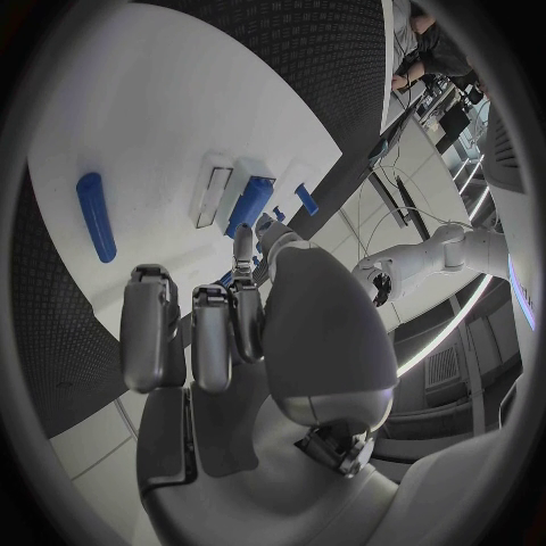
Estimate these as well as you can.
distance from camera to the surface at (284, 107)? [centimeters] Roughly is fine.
10cm.

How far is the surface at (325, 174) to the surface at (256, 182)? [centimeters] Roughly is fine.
23cm.

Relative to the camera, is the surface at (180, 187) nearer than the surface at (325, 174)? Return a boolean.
True

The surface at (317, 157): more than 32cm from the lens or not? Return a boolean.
False

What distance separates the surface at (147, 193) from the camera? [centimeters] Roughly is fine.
8cm.

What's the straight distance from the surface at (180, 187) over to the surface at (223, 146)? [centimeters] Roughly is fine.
4cm.

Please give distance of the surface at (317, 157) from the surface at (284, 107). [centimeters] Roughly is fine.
13cm.

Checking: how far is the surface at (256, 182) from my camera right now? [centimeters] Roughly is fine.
13cm.

